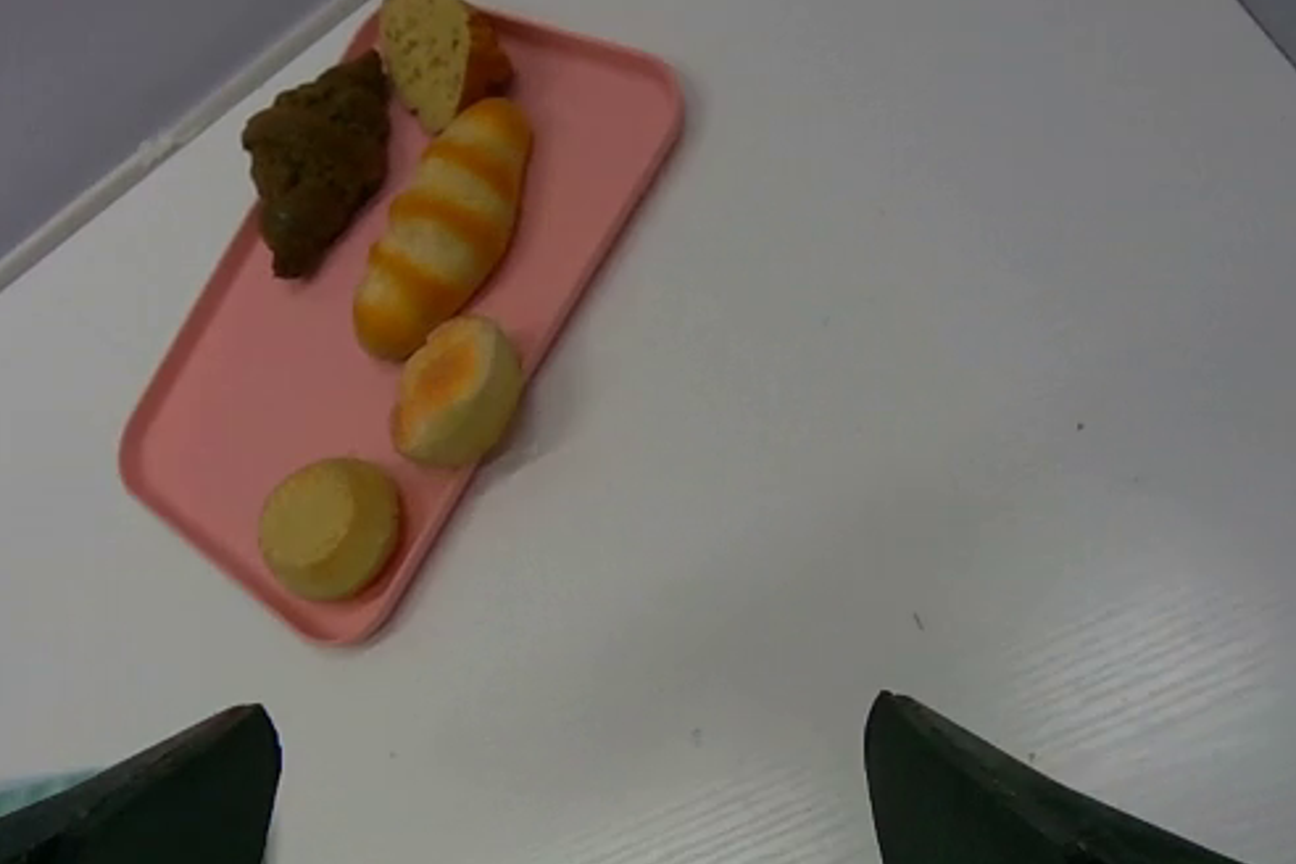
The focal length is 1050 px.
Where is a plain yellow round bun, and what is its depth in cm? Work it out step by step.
Pixel: (333, 528)
Opposite edges: (259, 530), (401, 530)
Size in pixels = 401 − 259 = 142 px
Real size ≈ 6.3 cm
Depth = focal length × real size ÷ size in pixels = 1050 × 6.3 ÷ 142 = 46.6 cm
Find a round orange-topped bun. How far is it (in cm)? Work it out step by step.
Pixel: (457, 391)
Opposite edges: (435, 467), (484, 319)
Size in pixels = √((484 − 435)² + (467 − 319)²) = 156 px
Real size ≈ 6.4 cm
Depth = focal length × real size ÷ size in pixels = 1050 × 6.4 ÷ 156 = 43.1 cm
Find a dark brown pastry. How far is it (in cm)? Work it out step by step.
Pixel: (312, 159)
Opposite edges: (255, 180), (387, 154)
Size in pixels = √((387 − 255)² + (180 − 154)²) = 135 px
Real size ≈ 6.6 cm
Depth = focal length × real size ÷ size in pixels = 1050 × 6.6 ÷ 135 = 51.3 cm
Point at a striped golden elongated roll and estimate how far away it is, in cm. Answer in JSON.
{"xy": [443, 225], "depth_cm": 46.1}
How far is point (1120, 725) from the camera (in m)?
0.330
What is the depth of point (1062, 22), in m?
0.395
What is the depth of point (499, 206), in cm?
47.0
